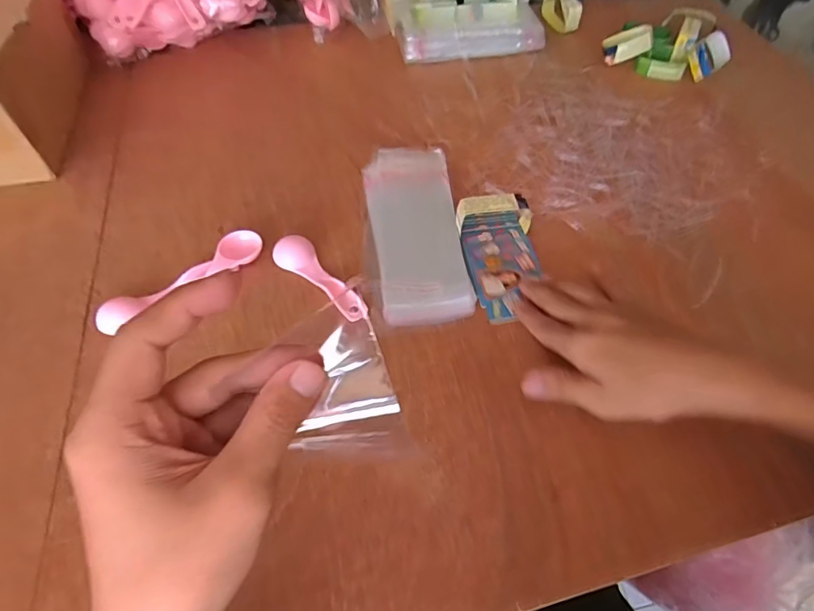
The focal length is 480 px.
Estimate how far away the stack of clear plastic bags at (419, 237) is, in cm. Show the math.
Opposite edges: (402, 147), (429, 325)
True size across the view ≈ 16.6 cm
Size in pixels = √((429 - 402)² + (325 - 147)²) = 180 px
Distance = focal length × true size / size in pixels = 480 × 16.6 / 180 = 44.3 cm
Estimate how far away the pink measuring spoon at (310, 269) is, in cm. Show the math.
Opposite edges: (275, 244), (368, 316)
True size across the view ≈ 10.0 cm
Size in pixels = √((368 - 275)² + (316 - 244)²) = 118 px
Distance = focal length × true size / size in pixels = 480 × 10.0 / 118 = 40.7 cm
